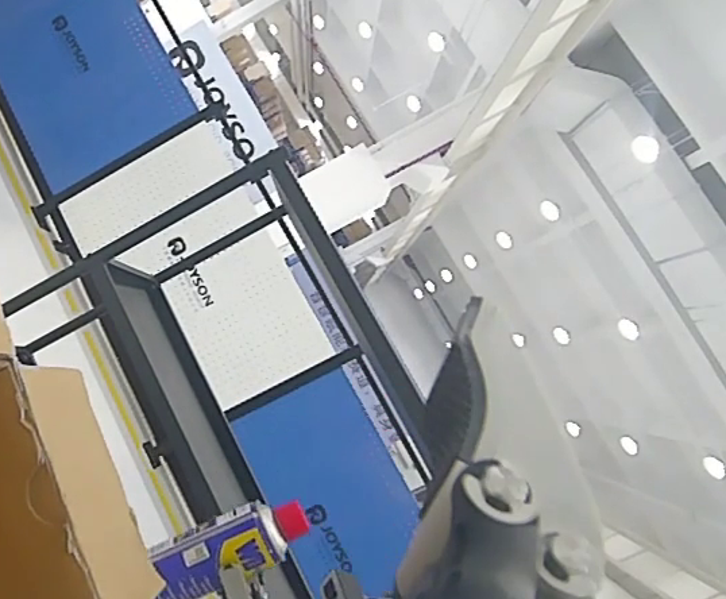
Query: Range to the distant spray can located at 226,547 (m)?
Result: 0.632 m
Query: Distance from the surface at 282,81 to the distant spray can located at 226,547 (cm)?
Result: 561.5 cm
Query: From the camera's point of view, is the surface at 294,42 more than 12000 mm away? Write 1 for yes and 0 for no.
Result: 0
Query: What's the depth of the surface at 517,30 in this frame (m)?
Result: 5.518 m
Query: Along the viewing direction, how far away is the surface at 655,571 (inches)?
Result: 263.7 in
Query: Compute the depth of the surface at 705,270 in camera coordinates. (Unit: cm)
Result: 572.1 cm
